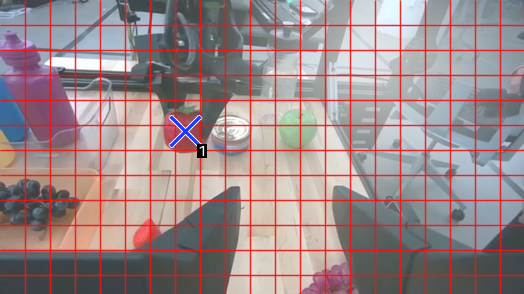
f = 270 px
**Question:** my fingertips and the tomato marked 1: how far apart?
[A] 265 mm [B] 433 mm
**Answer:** [A]

